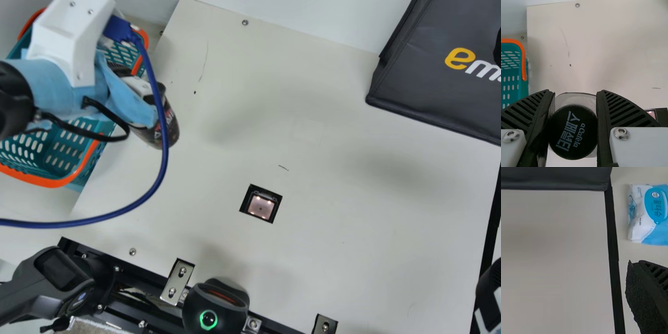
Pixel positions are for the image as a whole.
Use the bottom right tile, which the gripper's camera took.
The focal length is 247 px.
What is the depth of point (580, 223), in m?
0.50
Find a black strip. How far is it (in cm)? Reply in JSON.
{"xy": [616, 290], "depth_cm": 44.7}
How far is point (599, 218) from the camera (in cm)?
51.0
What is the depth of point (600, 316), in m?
0.43
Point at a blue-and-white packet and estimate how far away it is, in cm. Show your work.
Location: (654, 216)
Opposite edges: (652, 185), (652, 244)
Size in the image = 244 − 185 = 59 px
Real size ≈ 11.8 cm
Depth = focal length × real size / size in the image = 247 × 11.8 / 59 = 49.4 cm
